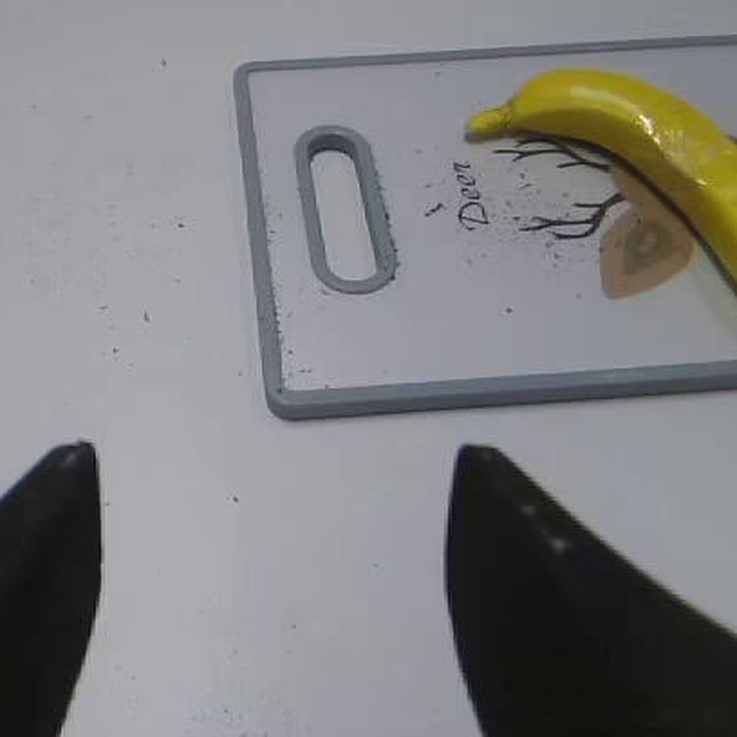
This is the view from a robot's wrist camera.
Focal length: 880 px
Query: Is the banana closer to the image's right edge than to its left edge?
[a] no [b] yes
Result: [b]
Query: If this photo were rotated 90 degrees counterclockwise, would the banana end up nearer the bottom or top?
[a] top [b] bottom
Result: [a]
